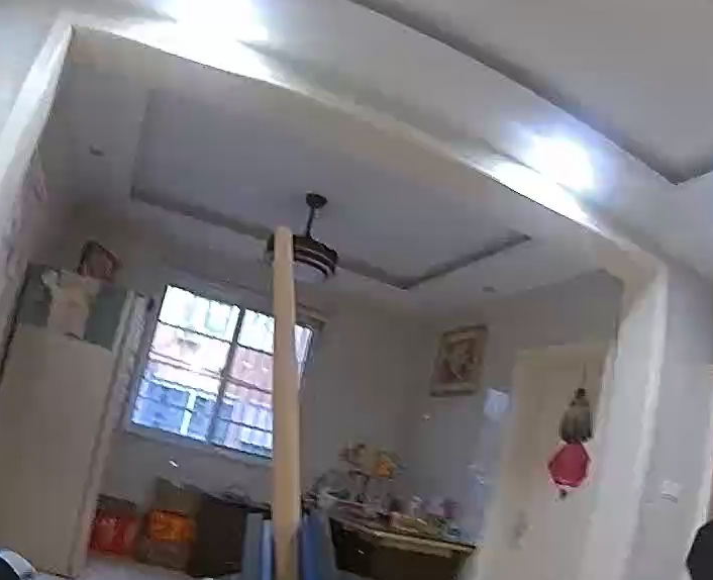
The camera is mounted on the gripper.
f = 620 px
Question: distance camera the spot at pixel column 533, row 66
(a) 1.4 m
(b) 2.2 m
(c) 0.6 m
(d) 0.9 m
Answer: b

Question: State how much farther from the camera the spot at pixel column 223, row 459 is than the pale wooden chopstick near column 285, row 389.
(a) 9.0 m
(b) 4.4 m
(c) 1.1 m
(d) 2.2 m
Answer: b

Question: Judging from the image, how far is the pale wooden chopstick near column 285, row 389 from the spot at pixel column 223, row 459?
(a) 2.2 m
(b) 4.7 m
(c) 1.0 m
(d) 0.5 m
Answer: b

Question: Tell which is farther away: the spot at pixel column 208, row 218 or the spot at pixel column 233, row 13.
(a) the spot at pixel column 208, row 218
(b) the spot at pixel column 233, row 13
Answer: a

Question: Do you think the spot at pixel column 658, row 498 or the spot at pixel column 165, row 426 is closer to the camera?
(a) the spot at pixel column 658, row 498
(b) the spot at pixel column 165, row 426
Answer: a

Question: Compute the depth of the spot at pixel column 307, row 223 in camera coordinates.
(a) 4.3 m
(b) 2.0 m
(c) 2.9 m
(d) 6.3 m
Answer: a

